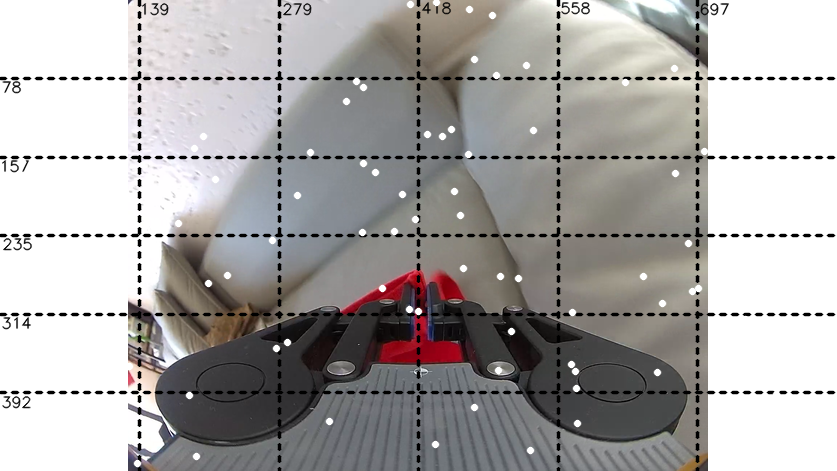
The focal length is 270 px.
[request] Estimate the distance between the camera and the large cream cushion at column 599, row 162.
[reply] It's 20.0 centimeters away.
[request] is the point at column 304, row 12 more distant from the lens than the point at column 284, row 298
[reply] No.
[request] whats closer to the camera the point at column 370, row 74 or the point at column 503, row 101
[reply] The point at column 503, row 101 is the nearer one.
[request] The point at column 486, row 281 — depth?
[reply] About 31.2 centimeters from the camera.
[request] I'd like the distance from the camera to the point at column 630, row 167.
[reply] 17.3 centimeters.
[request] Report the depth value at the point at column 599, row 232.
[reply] Roughly 19.6 centimeters from the viewpoint.
